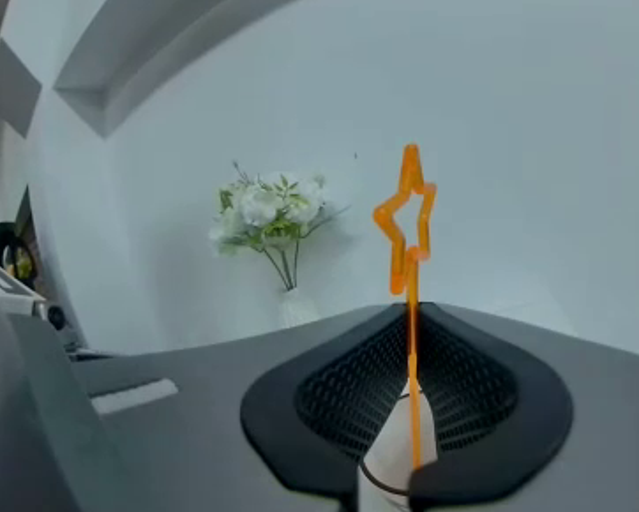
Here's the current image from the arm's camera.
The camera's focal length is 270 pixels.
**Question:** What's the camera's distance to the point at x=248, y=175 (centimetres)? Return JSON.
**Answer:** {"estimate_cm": 46.4}

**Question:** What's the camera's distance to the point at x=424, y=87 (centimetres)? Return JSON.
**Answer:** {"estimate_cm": 28.2}

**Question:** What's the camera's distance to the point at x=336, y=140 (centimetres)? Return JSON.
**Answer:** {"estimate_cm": 36.8}

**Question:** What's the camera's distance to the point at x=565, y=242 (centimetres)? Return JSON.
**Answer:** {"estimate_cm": 25.9}

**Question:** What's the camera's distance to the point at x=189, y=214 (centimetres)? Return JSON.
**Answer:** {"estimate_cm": 57.2}

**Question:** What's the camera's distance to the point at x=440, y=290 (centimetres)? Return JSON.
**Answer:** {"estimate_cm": 36.5}

